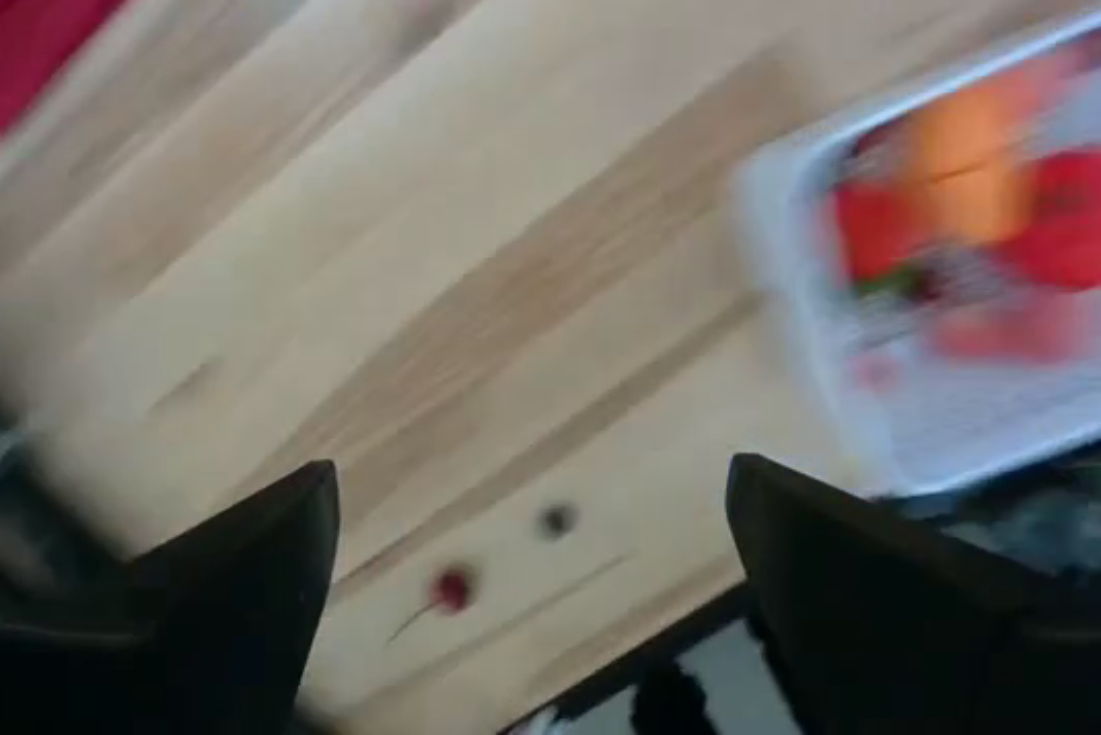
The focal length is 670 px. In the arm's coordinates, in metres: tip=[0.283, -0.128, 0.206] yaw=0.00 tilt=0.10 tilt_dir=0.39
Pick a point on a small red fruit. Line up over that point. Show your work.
Small red fruit: at (1064, 252)
Going straight down, the gripper lands at: (450, 273)
Error right in the image ≈ 0.250 m
Error up in the image ≈ 0.013 m
Image right, in the arm's axes = (cos(yaw), sin(yaw)) = (cos(0.00), sin(0.00)) = (1.000, 0.000)
Image up, in the arm's axes = (-sin(yaw), cos(yaw)) = (0.000, 1.000)
Move = error right × image right + error up × image up = 0.250 × (1.000, 0.000) + 0.013 × (0.000, 1.000) = (0.250, 0.013) m
Target = tip + move = (0.283, -0.128) + (0.250, 0.013) = (0.533, -0.115) m
Distance to move = √(0.250² + 0.013²) = 0.250 m
Lined up already (within 0.02 m)? 0.250 ≥ 0.02, so no
